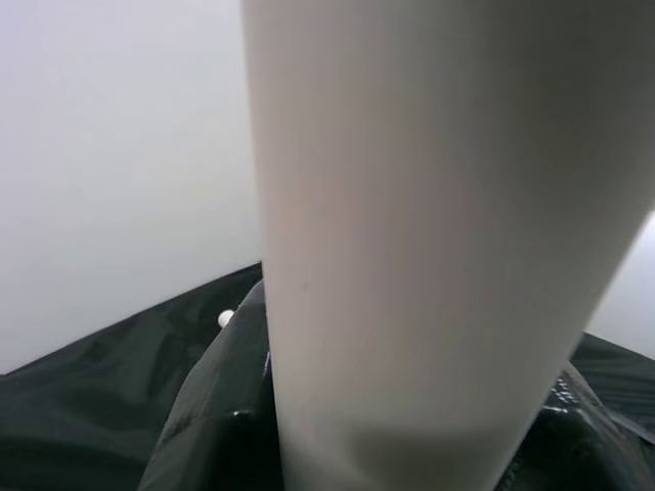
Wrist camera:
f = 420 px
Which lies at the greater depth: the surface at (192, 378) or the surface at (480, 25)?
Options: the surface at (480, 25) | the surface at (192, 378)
the surface at (192, 378)
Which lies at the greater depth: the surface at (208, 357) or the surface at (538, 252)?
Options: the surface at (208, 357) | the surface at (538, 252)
the surface at (208, 357)
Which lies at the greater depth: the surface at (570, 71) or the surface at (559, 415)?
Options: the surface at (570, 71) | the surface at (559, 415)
the surface at (559, 415)
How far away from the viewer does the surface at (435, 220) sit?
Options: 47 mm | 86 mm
47 mm
